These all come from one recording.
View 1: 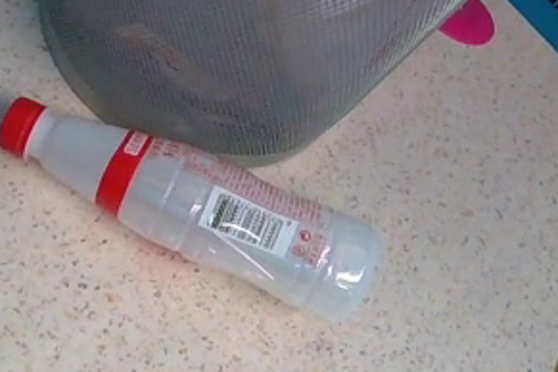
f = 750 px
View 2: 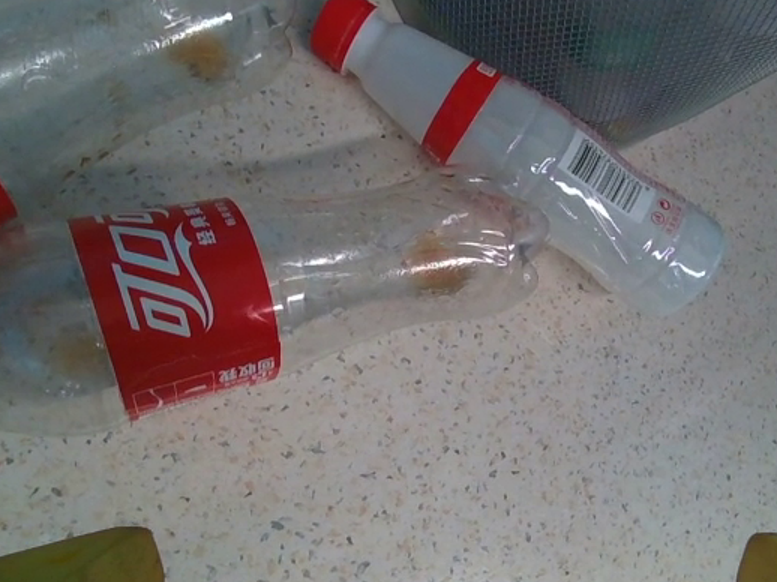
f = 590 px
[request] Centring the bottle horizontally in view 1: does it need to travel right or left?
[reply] Right.
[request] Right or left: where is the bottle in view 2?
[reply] Right.
